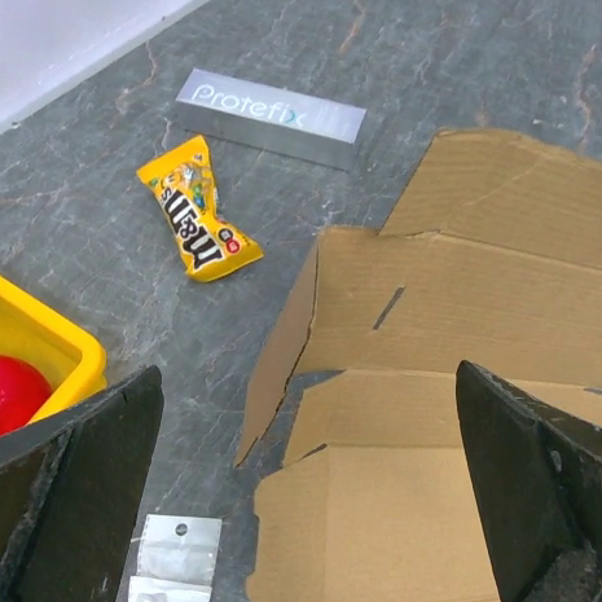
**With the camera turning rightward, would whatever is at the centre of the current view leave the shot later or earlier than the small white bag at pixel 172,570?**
later

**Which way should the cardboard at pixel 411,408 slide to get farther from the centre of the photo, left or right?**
right

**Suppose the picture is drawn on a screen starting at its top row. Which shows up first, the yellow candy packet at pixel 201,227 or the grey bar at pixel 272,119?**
the grey bar

